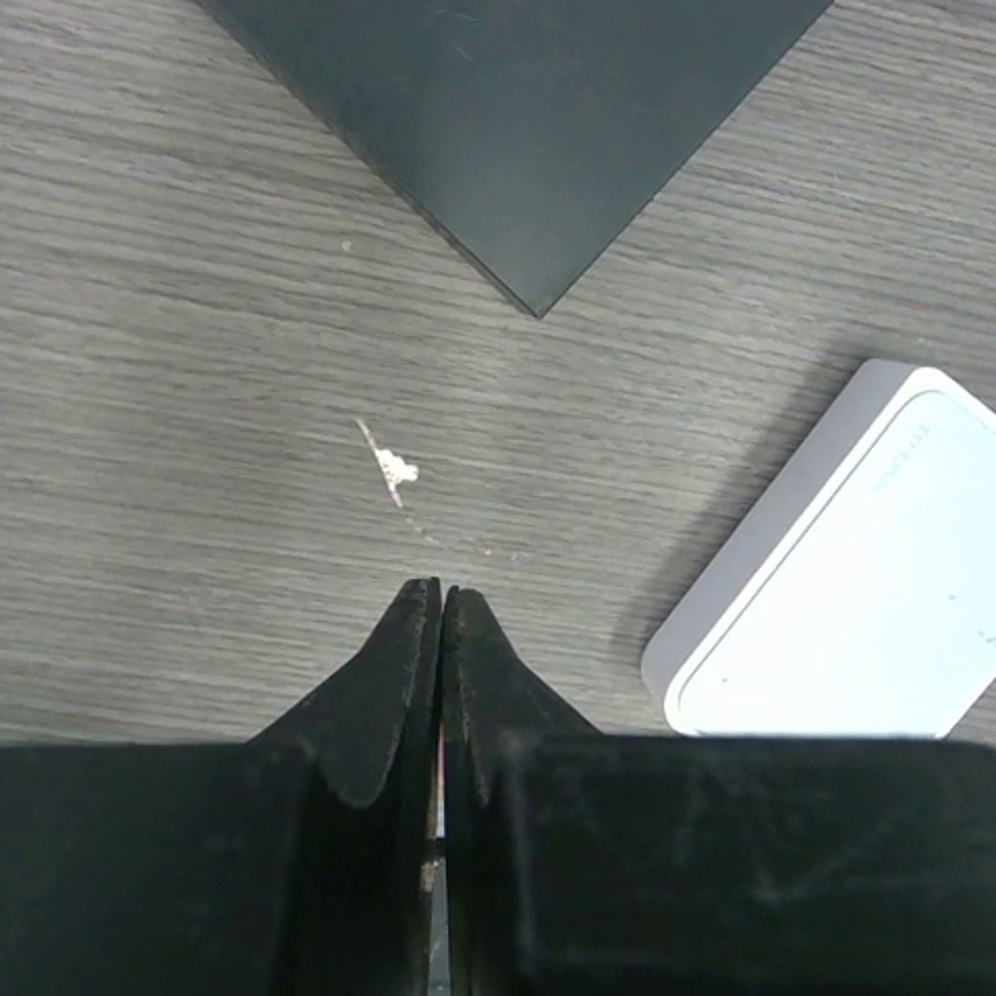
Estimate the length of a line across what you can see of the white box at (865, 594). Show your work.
Real size ~ 7.3 cm
Edge pixels: (753, 508), (987, 688)
Size in the image = sqrt((987 - 753)**2 + (688 - 508)**2) = 295 px
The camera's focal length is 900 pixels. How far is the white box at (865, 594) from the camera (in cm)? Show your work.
Depth = focal length * real size / size in the image = 900 * 7.3 / 295 = 22.3 cm
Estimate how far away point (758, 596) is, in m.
0.21
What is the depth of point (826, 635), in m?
0.21
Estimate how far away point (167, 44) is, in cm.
19.0
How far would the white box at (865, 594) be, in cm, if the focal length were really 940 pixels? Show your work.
Depth = focal length * real size / size in the image = 940 * 7.3 / 295 = 23.3 cm
